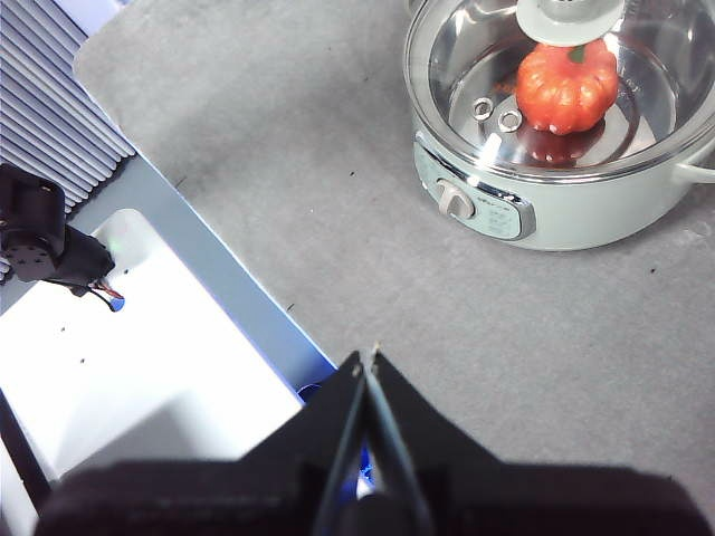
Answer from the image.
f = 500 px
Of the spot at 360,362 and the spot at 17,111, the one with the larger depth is the spot at 17,111.
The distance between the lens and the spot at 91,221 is 159.9 centimetres.
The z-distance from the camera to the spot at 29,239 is 44.9 centimetres.
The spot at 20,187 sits 44.0 centimetres from the camera.
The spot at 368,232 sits 51.1 centimetres from the camera.
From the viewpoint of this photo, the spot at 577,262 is 44.9 centimetres away.
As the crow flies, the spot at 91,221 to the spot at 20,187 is 129.2 centimetres.
